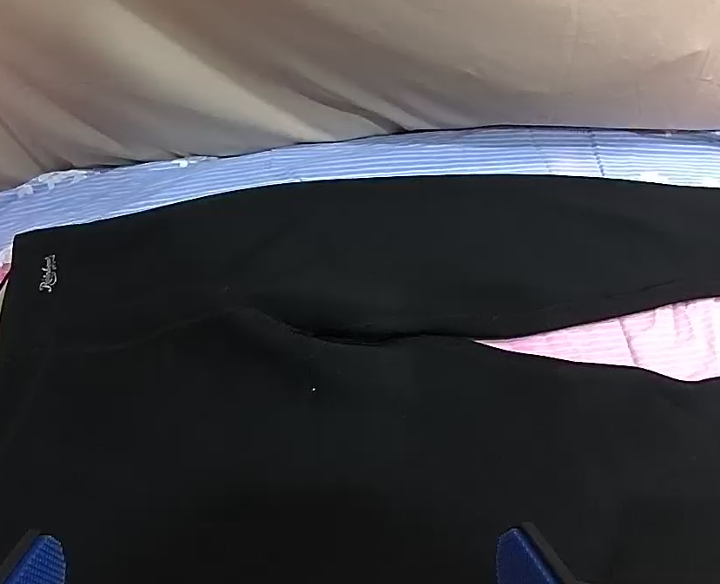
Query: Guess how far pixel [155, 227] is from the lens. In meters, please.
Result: 0.470
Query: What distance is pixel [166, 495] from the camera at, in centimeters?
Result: 29.6
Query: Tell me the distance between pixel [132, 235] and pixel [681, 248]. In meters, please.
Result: 0.513
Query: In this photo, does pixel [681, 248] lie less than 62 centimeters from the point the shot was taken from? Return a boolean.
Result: true
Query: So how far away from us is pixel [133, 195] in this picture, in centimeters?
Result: 53.7
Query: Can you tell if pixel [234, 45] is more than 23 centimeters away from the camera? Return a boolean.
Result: true
